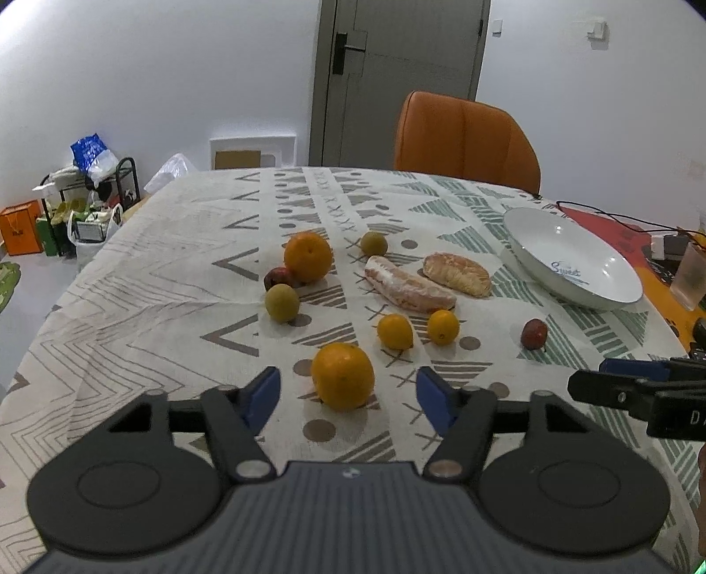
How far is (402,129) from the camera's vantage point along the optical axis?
0.692m

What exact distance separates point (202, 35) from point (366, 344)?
68.94 inches

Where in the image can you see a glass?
(689,278)

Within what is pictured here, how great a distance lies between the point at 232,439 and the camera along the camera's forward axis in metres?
0.069

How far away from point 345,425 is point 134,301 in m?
0.202

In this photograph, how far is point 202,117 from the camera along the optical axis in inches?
54.98

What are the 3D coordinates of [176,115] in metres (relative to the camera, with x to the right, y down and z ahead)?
(-0.909, -0.937, 1.350)

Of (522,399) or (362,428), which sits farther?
(522,399)

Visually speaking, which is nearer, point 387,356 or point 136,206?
point 387,356

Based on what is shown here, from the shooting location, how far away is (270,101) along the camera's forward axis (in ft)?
4.667

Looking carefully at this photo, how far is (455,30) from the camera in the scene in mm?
1264

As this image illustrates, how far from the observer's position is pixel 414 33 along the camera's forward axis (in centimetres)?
127.0

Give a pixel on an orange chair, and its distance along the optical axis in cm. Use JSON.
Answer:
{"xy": [466, 139], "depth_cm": 80.2}

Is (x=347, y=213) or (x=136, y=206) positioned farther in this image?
(x=136, y=206)

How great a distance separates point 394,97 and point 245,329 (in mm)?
1680

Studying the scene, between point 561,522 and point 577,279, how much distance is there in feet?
1.279

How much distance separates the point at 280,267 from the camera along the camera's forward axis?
0.948ft

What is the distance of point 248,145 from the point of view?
1.513m

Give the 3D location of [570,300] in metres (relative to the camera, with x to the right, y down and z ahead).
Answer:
(0.229, 0.005, 0.287)

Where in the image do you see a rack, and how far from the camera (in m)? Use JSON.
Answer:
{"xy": [128, 163], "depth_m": 1.404}
